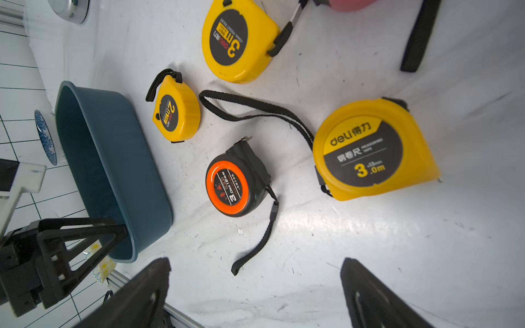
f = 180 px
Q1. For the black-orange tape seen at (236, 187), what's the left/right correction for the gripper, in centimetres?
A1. Just about 1.8 centimetres left.

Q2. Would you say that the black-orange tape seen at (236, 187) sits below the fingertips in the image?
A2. No.

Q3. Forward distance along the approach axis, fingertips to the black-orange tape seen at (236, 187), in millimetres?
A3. About 67 millimetres, forward only.

